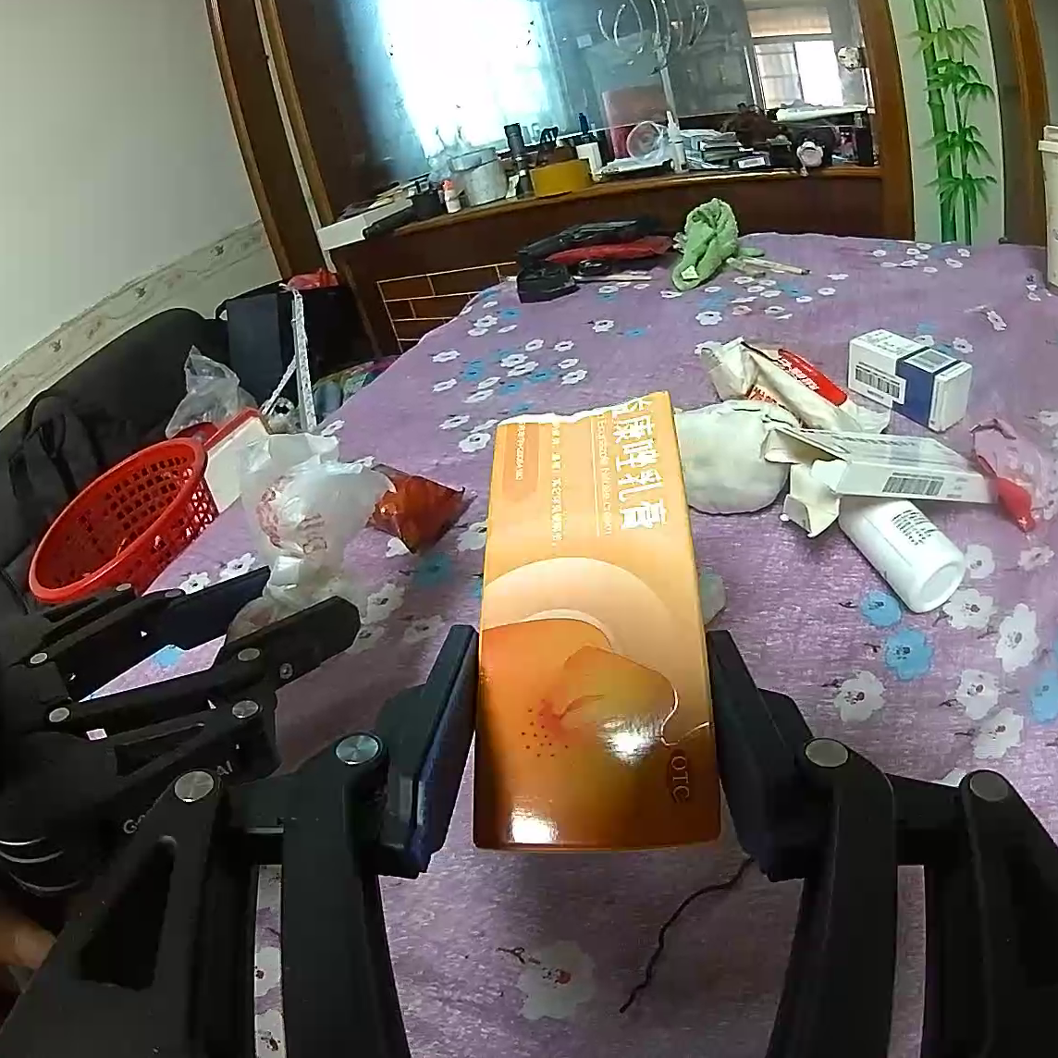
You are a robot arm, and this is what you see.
I'd like to know the width of the orange box @ 594,746.

I'd estimate 0.045 metres.

Along the viewing direction, how far away is the orange box @ 594,746?

It's 0.096 metres away.

Where along the depth axis is the green cloth @ 712,233, counting from the camera?

The camera is 0.586 metres from the green cloth @ 712,233.

